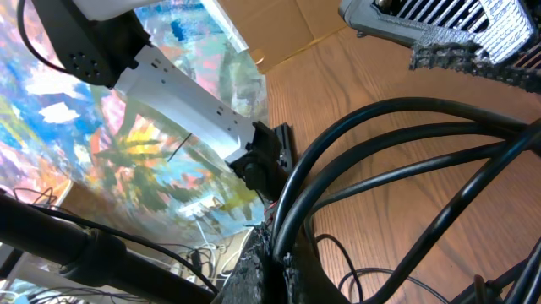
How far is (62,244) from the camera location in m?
0.17

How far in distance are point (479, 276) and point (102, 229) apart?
382 millimetres

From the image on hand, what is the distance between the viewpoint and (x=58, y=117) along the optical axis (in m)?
1.08

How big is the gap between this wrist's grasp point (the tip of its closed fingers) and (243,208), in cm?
146.5

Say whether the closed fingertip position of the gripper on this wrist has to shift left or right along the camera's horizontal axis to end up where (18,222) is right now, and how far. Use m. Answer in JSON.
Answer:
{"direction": "left", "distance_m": 0.141}

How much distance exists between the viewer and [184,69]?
959 mm

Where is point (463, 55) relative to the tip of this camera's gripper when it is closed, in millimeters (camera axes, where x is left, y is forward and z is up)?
(-83, 20, 75)

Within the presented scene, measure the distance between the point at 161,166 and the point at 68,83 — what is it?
494 mm

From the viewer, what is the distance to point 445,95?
1.622 ft

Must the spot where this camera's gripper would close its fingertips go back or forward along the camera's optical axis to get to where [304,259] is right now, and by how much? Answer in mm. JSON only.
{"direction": "back", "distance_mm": 22}

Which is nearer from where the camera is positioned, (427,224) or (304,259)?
(304,259)

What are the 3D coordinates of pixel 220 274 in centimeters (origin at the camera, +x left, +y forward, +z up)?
(27.7, 158.5, -71.5)

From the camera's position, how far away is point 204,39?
0.89 meters

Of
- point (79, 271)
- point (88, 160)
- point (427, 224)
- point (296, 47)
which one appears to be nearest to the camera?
point (79, 271)

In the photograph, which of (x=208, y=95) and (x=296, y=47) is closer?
(x=208, y=95)

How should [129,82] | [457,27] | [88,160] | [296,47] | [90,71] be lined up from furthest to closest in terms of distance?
[88,160], [296,47], [129,82], [90,71], [457,27]

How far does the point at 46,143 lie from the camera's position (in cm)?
115.7

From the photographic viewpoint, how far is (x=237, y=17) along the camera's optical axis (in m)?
0.83

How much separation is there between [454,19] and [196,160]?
1.22m

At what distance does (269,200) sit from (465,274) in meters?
0.30

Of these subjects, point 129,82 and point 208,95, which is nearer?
point 129,82

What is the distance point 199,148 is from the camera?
121.6cm

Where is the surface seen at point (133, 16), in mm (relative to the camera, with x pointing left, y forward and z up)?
(167, 339, 168)

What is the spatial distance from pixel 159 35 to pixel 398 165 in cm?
80.5

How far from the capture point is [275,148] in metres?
0.46

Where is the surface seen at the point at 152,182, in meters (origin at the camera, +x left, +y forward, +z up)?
(0.571, 1.354, -0.159)

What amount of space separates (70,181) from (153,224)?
1.583 feet
